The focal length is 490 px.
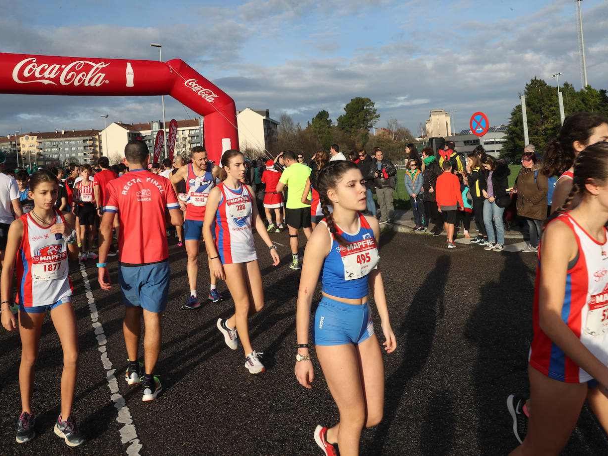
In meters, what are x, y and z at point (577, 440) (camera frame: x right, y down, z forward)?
(1.78, 1.39, 3.21)

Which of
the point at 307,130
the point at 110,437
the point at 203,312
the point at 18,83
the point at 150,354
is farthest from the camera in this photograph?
the point at 307,130

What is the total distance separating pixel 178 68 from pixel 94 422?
38.3ft

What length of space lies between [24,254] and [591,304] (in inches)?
144

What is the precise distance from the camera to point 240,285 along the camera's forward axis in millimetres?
4953

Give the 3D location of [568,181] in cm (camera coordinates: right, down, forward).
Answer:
(163, -29, 302)

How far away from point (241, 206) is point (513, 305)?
3.62 metres

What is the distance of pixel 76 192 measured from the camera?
11.5 metres

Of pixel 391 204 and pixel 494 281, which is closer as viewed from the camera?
pixel 494 281

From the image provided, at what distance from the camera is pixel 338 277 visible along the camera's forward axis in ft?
9.08

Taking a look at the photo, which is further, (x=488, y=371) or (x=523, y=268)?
(x=523, y=268)

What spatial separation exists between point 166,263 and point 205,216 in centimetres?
86

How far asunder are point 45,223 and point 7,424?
1.63 meters

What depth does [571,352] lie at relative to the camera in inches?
80.0

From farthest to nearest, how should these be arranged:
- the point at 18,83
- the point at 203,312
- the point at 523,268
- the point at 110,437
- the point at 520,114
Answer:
the point at 520,114
the point at 18,83
the point at 523,268
the point at 203,312
the point at 110,437

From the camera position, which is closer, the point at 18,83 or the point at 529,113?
the point at 18,83

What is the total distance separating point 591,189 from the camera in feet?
7.23

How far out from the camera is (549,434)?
2199mm

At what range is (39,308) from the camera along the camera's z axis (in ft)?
11.8

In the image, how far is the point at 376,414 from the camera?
2721mm

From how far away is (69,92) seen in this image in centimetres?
1264

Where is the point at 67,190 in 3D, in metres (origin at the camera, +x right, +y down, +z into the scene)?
(-6.52, -1.04, 13.46)

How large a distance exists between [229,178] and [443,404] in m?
3.00
